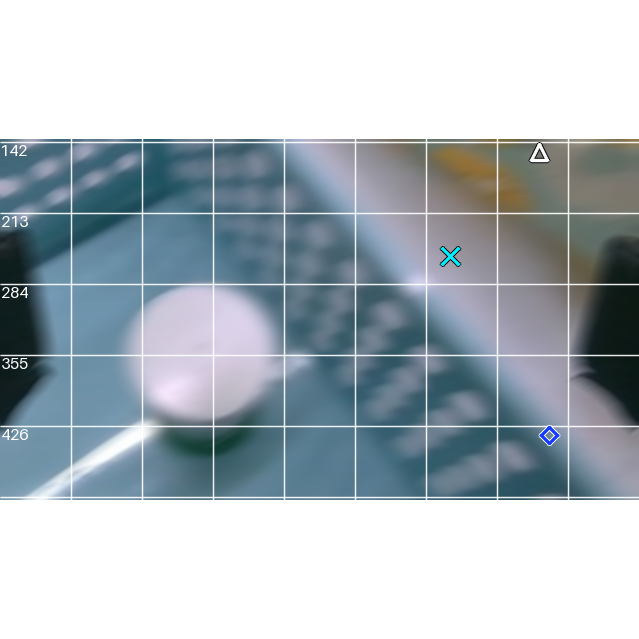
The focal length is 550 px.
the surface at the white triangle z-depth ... 21 cm
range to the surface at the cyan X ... 24 cm
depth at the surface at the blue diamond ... 13 cm
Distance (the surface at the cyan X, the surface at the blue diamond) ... 12 cm
